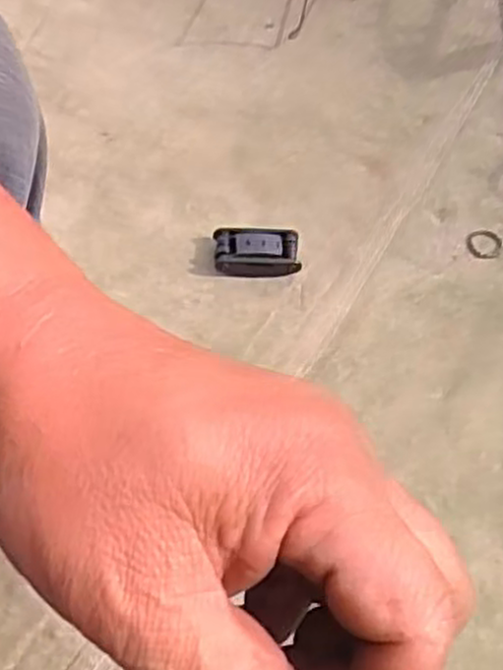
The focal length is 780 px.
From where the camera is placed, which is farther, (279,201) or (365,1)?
(365,1)

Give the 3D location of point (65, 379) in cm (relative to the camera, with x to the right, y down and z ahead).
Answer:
(-3.9, 1.0, 16.6)

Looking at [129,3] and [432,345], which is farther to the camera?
[129,3]

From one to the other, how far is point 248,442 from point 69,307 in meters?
0.05

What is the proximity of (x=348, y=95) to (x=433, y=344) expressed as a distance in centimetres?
30.9

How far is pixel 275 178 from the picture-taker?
2.785ft

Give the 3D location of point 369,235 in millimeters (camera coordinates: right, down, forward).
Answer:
(122, -101, 813)

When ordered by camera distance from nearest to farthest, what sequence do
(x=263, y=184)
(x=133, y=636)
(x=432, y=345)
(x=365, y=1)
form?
1. (x=133, y=636)
2. (x=432, y=345)
3. (x=263, y=184)
4. (x=365, y=1)

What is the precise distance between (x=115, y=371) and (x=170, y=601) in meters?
0.05

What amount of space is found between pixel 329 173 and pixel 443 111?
0.16m

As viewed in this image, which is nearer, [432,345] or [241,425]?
[241,425]

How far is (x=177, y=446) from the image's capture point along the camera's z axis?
155 millimetres

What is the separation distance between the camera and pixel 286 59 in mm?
911

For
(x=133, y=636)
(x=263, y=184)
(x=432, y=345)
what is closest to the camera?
(x=133, y=636)

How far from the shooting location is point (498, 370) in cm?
74.7

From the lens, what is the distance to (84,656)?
2.033ft

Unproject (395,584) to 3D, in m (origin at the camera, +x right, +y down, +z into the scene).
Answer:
(0.030, 0.051, 0.156)

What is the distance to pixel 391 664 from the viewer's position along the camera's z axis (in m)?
0.16

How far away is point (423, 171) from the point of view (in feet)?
2.78

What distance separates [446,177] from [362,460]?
73.3 centimetres

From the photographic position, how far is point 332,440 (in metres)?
0.16

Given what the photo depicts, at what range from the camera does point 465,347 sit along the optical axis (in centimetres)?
76.0
